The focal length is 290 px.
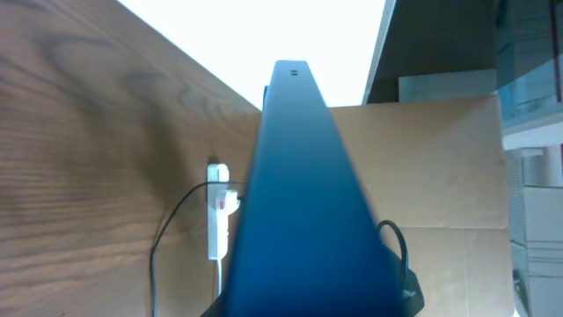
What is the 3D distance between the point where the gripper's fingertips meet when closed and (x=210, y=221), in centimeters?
55.1

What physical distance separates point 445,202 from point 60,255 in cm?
94.9

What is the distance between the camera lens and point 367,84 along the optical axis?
794 millimetres

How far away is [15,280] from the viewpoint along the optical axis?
9.99 inches

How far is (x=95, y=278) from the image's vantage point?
335mm

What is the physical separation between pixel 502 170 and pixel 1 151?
1.103 metres

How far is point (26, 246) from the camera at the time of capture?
10.37 inches

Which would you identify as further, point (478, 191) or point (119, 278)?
point (478, 191)

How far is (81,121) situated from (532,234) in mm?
3982

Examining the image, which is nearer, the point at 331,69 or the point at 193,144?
the point at 193,144

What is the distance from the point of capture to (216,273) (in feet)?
2.135

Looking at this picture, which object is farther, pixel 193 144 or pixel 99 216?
pixel 193 144

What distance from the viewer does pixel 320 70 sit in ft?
2.241

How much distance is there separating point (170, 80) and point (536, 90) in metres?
3.467

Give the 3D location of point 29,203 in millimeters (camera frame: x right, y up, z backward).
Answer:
(-240, -42, -266)

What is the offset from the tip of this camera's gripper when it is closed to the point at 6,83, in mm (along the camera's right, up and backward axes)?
(-245, 100, -156)

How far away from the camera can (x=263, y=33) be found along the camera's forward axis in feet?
1.628

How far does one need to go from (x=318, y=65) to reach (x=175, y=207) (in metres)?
0.430

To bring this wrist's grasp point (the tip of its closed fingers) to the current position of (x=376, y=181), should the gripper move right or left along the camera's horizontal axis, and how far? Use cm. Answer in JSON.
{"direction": "right", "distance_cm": 30.2}

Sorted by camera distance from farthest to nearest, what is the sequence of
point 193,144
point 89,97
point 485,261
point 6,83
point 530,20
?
point 530,20
point 485,261
point 193,144
point 89,97
point 6,83

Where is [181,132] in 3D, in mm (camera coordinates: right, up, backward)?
(-189, 48, -528)

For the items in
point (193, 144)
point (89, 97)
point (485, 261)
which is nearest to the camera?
point (89, 97)

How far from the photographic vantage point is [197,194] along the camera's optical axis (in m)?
0.581

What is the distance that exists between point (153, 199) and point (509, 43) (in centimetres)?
351.0

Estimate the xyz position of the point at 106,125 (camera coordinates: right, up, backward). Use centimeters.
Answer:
(-22.3, 4.2, -35.7)

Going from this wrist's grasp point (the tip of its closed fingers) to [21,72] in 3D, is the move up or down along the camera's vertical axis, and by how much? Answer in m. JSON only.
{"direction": "up", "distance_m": 0.113}

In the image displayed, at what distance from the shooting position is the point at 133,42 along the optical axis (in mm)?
407
